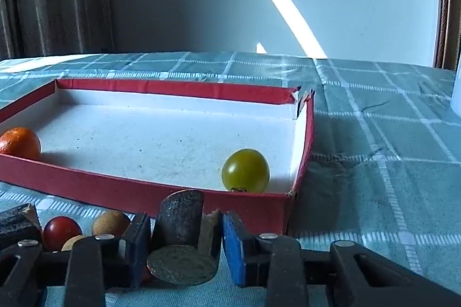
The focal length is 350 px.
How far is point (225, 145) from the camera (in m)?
0.33
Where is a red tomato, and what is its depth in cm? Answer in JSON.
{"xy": [61, 231], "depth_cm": 20.0}
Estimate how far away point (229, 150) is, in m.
0.32
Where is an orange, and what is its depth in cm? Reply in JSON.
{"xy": [18, 142], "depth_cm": 28.8}
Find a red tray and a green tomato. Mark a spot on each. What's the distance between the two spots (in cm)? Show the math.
Red tray: pixel (115, 183), depth ≈ 22.8 cm
Green tomato: pixel (245, 170), depth ≈ 23.9 cm
Offset in the image plane ≈ 8.8 cm
Depth offset = 23.9 − 22.8 = 1.1 cm
Straight-line distance = √(offset in the image plane² + depth offset²) = √(8.8² + 1.1²) = 8.9 cm
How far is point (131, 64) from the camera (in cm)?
61.8
